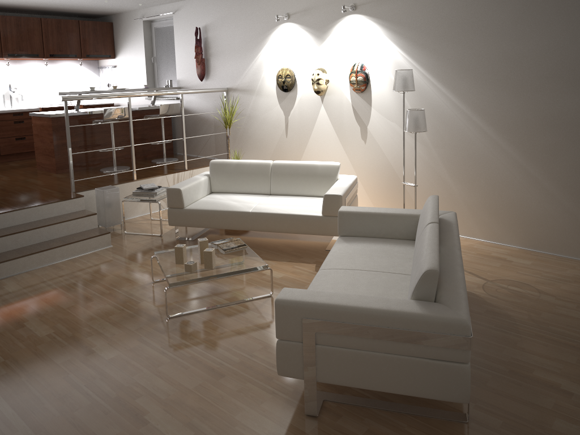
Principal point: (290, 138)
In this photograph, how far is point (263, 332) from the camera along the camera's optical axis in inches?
126

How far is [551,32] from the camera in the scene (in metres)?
4.19

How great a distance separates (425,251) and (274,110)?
4096mm

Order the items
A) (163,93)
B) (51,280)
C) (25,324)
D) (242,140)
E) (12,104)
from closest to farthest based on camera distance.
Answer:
(25,324) → (51,280) → (163,93) → (242,140) → (12,104)

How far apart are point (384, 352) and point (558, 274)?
241 centimetres

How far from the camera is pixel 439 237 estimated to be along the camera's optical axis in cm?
321

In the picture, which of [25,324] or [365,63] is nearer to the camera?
[25,324]

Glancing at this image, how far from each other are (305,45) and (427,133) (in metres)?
1.87

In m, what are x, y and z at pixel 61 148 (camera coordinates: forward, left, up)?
(6.56, 3.02, -0.14)

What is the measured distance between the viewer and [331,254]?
3503mm

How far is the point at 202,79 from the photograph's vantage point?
23.7 ft

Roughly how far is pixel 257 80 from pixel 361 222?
322 cm

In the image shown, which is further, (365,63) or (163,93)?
(163,93)

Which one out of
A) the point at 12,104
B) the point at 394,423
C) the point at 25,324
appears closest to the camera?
the point at 394,423

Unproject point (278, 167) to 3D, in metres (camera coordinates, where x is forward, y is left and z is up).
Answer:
(5.26, 0.12, -0.31)

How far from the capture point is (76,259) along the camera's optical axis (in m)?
4.64

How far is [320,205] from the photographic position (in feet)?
15.7

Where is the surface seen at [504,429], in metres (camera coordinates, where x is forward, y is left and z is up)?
(2.28, -0.99, -1.34)

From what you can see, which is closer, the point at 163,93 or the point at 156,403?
the point at 156,403

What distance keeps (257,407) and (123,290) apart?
1853mm

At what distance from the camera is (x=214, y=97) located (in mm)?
7188

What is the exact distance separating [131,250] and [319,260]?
1.86m

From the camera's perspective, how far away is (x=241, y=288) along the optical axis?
3.89 meters
